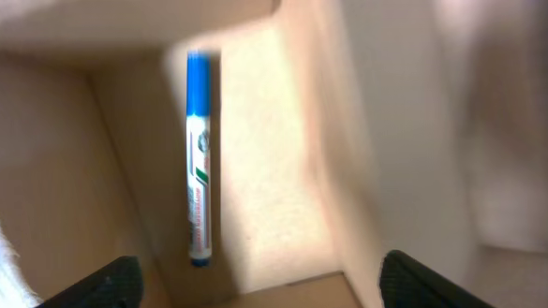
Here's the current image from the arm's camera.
> Tell me the sideways distance I'd have to cover to line up with the marker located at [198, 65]. Roughly is fine.
4 cm left
> Project the fingertip-to-marker vector onto the approach axis: how long is it? Roughly is fine.
Roughly 13 cm
